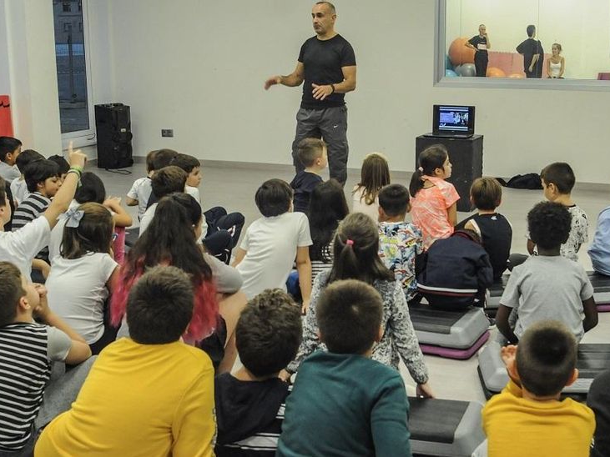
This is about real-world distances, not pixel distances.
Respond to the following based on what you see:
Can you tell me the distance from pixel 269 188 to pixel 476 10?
5219 mm

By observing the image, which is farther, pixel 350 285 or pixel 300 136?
pixel 300 136

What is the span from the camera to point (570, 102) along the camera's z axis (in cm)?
874

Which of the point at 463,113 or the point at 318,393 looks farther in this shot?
the point at 463,113

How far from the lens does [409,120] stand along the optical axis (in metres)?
9.43

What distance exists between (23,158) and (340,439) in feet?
13.3

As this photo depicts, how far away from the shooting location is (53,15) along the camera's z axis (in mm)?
10100

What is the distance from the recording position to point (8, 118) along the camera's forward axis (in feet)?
30.5

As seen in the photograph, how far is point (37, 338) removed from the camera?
2.96 m

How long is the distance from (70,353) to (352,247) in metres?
1.05

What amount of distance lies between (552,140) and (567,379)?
680cm

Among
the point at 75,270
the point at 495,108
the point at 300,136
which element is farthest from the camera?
the point at 495,108

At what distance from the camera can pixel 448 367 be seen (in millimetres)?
4343

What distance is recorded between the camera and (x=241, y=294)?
429 cm

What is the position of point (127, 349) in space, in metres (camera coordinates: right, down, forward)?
(-0.49, 0.33, 2.64)

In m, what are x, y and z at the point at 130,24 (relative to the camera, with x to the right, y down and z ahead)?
(-1.92, -2.25, 10.57)

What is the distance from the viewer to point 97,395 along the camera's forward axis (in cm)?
257

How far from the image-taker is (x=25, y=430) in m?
2.99

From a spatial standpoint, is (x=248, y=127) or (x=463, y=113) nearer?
(x=463, y=113)

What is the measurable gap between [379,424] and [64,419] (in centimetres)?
88

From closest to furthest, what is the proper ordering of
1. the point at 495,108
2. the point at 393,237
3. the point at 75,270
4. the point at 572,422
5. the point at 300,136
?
the point at 572,422
the point at 75,270
the point at 393,237
the point at 300,136
the point at 495,108

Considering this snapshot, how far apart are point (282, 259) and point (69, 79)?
7011 mm

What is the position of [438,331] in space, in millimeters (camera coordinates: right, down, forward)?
(630, 486, 4473)
